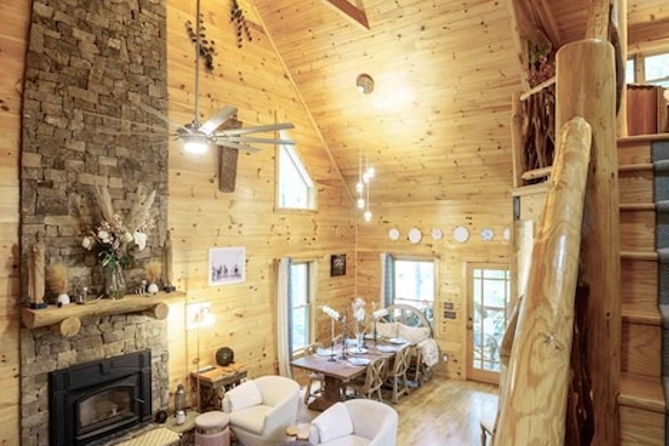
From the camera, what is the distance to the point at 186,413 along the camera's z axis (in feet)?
17.6

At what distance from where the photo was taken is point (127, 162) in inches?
197

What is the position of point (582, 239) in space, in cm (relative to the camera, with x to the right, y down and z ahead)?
(74, 5, 130)

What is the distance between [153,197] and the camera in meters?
5.16

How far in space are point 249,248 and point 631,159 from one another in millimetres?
5379

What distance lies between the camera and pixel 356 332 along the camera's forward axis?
7.52m

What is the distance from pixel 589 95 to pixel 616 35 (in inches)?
47.0

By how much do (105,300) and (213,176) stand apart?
2211 mm

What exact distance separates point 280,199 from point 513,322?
6155 millimetres

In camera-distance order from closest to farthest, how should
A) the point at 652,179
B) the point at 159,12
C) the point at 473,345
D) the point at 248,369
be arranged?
the point at 652,179, the point at 159,12, the point at 248,369, the point at 473,345

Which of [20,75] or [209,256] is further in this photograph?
[209,256]

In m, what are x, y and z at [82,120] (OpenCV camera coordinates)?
(-2.71, -1.10, 4.56)

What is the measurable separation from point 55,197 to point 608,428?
4853 millimetres

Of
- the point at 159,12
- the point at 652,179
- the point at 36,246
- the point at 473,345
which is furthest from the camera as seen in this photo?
the point at 473,345

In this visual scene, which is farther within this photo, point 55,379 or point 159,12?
point 159,12

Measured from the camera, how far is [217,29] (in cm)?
593

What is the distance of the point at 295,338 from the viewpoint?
24.8ft

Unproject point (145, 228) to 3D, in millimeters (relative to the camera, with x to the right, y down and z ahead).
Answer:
(-2232, 55, 5050)

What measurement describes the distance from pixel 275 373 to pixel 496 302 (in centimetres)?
393

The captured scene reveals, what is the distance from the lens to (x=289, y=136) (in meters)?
7.26

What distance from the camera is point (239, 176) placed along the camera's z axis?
6.39 m

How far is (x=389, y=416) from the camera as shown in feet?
15.2

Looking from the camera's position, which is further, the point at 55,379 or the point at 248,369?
the point at 248,369
